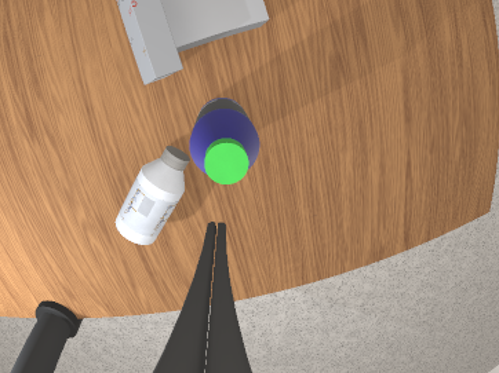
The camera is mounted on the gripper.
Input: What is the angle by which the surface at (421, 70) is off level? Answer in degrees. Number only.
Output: 0
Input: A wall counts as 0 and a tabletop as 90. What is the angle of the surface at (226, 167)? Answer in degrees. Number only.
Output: 90
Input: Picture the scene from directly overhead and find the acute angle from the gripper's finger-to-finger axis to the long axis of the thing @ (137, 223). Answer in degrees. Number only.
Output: 58
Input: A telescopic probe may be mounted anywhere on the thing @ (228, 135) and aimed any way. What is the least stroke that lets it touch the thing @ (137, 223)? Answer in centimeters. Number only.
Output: 2
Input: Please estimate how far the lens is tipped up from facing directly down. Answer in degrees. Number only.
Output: 24
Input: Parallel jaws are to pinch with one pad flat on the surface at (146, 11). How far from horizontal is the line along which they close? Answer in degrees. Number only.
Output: 69
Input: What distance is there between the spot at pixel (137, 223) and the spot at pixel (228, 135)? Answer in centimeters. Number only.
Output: 17
